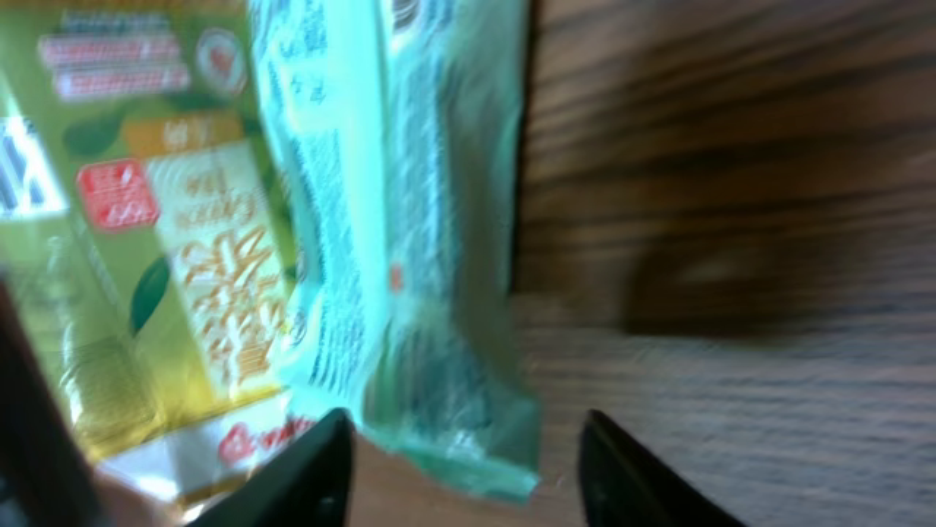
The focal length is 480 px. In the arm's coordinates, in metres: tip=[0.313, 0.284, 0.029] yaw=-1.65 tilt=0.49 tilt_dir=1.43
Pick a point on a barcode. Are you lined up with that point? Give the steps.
Barcode: at (31, 196)
Spot straight below the gripper: (462, 435)
Offset right in the image ≈ -0.094 m
Offset up in the image ≈ 0.042 m
Image right, in the arm's axes = (cos(yaw), sin(yaw)) = (cos(-1.65), sin(-1.65)) = (-0.079, -0.997)
Image up, in the arm's axes = (-sin(yaw), cos(yaw)) = (0.997, -0.079)
Move = offset right × image right + offset up × image up = -0.094 × (-0.079, -0.997) + 0.042 × (0.997, -0.079) = (0.049, 0.090) m
New position = tip + move = (0.313, 0.284) + (0.049, 0.090) = (0.362, 0.374) m
Length of the move = √(0.049² + 0.090²) = 0.102 m
Lined up (within 0.02 m)? 0.102 ≥ 0.02, so no
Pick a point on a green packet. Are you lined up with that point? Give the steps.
Green packet: at (391, 75)
Spot straight below the gripper: (462, 435)
Offset right in the image ≈ -0.020 m
Offset up in the image ≈ 0.067 m
Image right, in the arm's axes = (cos(yaw), sin(yaw)) = (cos(-1.65), sin(-1.65)) = (-0.079, -0.997)
Image up, in the arm's axes = (-sin(yaw), cos(yaw)) = (0.997, -0.079)
Move = offset right × image right + offset up × image up = -0.020 × (-0.079, -0.997) + 0.067 × (0.997, -0.079) = (0.068, 0.015) m
New position = tip + move = (0.313, 0.284) + (0.068, 0.015) = (0.381, 0.299) m
Length of the move = √(0.068² + 0.015²) = 0.070 m
Lined up (within 0.02 m)? 0.070 ≥ 0.02, so no
